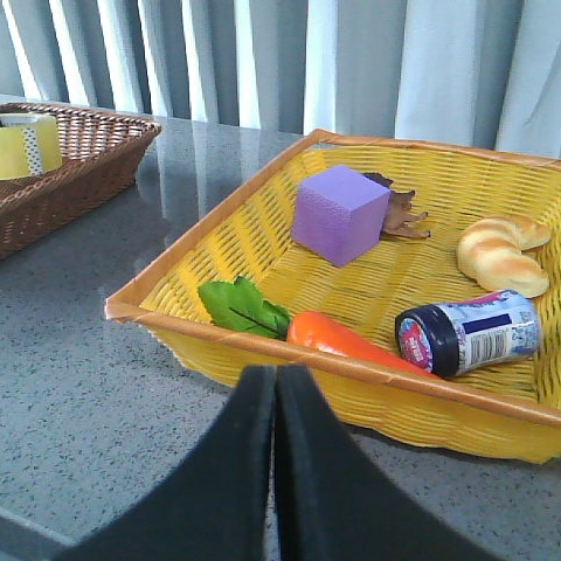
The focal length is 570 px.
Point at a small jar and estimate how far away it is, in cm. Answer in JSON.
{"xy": [448, 338], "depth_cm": 35.8}
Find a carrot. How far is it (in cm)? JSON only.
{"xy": [313, 330], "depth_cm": 35.7}
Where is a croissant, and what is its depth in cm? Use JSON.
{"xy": [490, 248], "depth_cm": 46.7}
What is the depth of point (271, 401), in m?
0.10
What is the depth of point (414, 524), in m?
0.06
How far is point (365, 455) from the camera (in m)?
0.08
